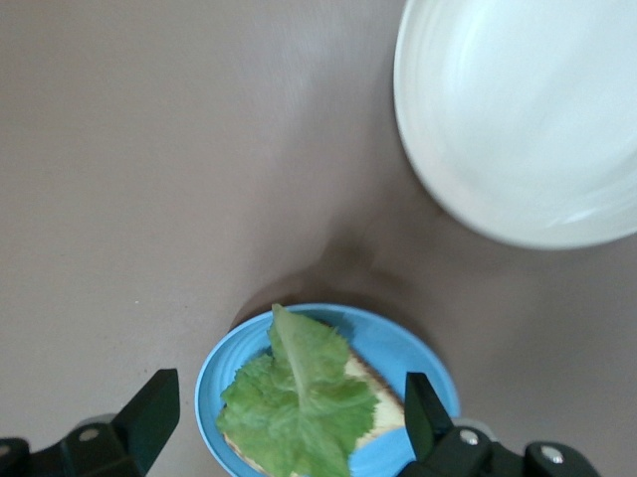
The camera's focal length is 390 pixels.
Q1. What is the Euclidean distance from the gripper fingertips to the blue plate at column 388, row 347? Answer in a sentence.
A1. The distance separating the blue plate at column 388, row 347 from the fingertips is 5.3 in.

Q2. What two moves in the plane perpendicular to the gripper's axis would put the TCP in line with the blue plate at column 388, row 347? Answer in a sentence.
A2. The sideways and vertical offset from the gripper's axis to the blue plate at column 388, row 347 is 2.4 in right and 1.3 in down.

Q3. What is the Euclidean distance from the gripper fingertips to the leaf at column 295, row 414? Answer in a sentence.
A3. The distance separating the leaf at column 295, row 414 from the fingertips is 5.2 in.

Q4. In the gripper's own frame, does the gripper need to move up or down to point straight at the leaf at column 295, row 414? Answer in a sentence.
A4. For pointing at the leaf at column 295, row 414, the required vertical shift in the gripper frame is down.

